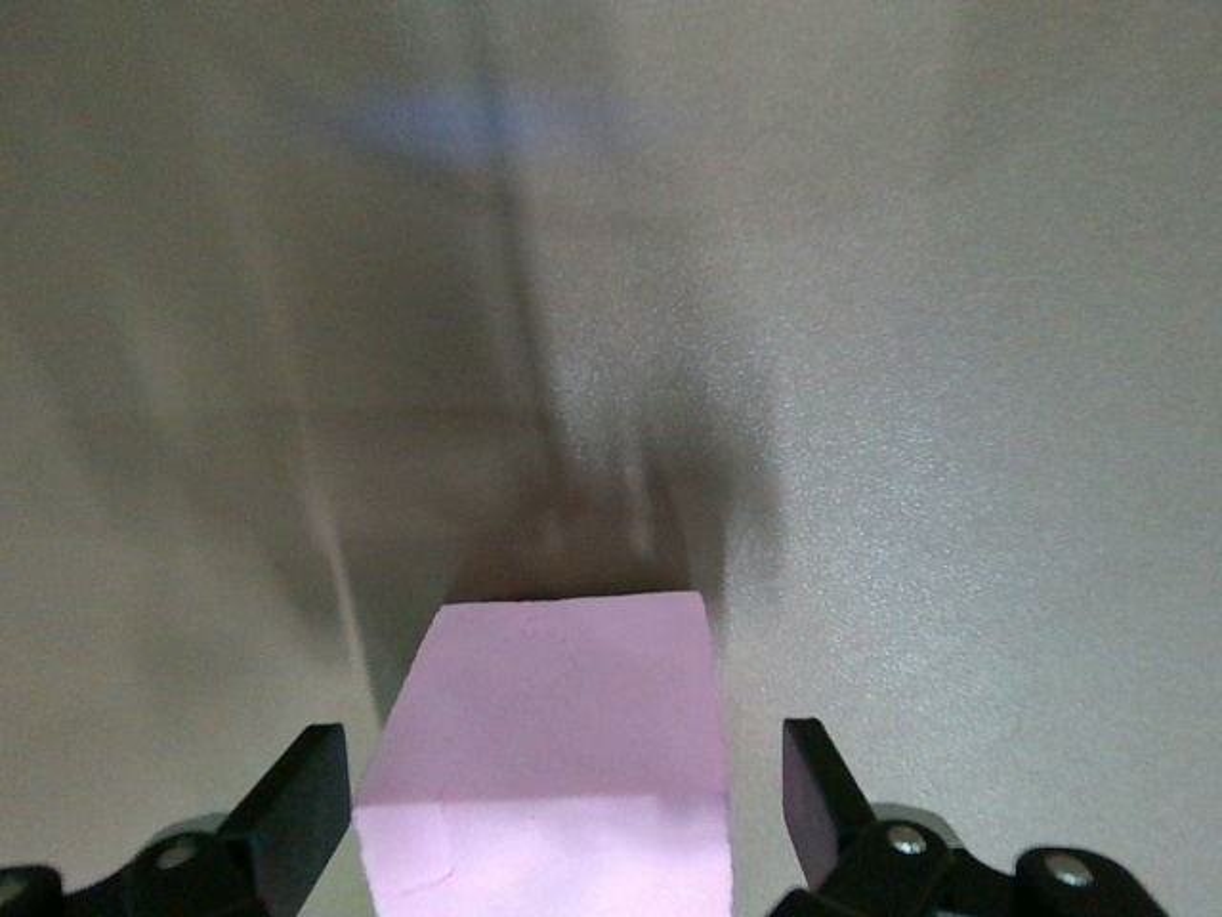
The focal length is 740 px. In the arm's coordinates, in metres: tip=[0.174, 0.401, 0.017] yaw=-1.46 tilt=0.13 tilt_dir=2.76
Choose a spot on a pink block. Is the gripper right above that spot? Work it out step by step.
Pink block: at (554, 765)
Going straight down, the gripper lands at: (566, 730)
Error right in the picture ≈ 0.002 m
Error up in the picture ≈ 0.015 m (measured parallel to the ground, though from here the point appears below the landing spot)
Picture right, in the arm's axes = (cos(yaw), sin(yaw)) = (cos(-1.46), sin(-1.46)) = (0.111, -0.994)
Picture up, in the arm's axes = (-sin(yaw), cos(yaw)) = (0.994, 0.111)
Move = error right × picture right + error up × picture up = 0.002 × (0.111, -0.994) + 0.015 × (0.994, 0.111) = (0.015, 0.000) m
Goal = tip + move = (0.174, 0.401) + (0.015, 0.000) = (0.189, 0.401) m
Length of the move = √(0.015² + 0.000²) = 0.015 m
Lined up (within 0.02 m)? 0.015 < 0.02, so yes
